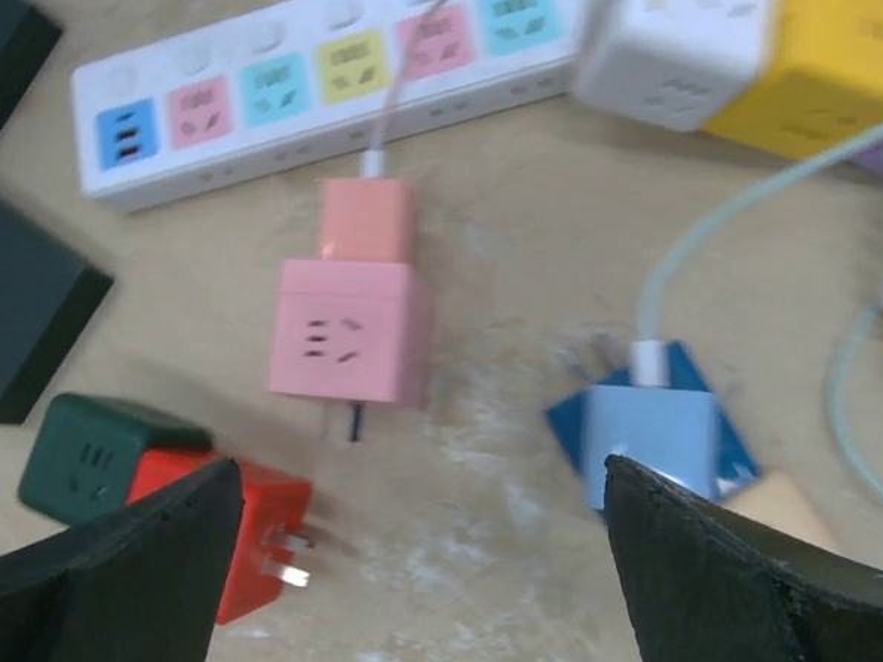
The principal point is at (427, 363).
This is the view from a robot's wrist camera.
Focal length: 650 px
> Give the vector from the gripper fingertips to the long white power strip in centimeters, in the camera frame with x right, y down, z forward.
(-5.1, -17.1, 17.3)
